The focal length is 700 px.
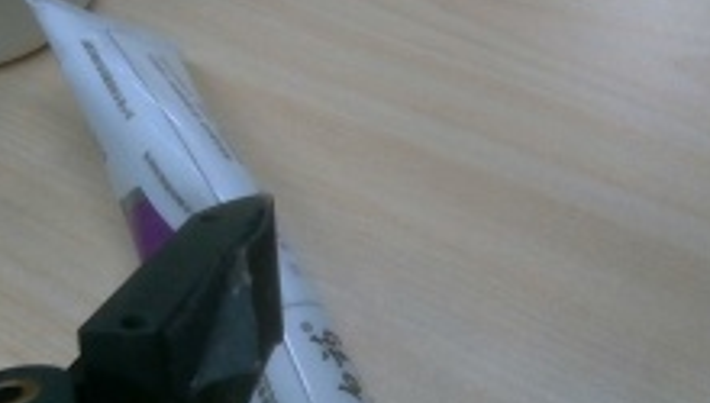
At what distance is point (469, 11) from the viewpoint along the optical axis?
0.742 ft

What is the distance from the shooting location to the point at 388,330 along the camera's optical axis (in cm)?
16.4

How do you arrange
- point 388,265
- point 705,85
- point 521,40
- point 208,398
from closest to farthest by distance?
point 208,398 → point 388,265 → point 705,85 → point 521,40

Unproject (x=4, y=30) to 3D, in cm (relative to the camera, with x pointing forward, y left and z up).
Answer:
(22.9, 10.6, 5.3)

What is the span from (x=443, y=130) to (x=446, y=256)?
0.136ft

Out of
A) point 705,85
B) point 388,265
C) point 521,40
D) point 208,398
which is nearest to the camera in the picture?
point 208,398

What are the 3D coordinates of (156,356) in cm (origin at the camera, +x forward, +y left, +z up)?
(6.5, 1.7, -1.4)

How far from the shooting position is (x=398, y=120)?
20.2 cm

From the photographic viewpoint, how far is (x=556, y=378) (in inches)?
5.95

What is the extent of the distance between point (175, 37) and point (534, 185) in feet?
0.421

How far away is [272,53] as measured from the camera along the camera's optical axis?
0.741ft

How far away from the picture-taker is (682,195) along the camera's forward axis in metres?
0.174

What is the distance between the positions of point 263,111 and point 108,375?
15.1 cm

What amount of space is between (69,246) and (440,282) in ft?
0.316

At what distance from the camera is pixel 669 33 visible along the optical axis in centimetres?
20.9

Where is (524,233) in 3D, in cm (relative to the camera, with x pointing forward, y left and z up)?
(17.4, -4.3, -0.8)

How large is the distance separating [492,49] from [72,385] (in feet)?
0.573

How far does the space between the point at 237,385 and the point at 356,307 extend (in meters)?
0.089

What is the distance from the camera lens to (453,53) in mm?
216

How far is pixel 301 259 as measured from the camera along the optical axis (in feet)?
0.588

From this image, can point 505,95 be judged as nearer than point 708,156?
No

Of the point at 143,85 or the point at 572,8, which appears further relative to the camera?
the point at 572,8
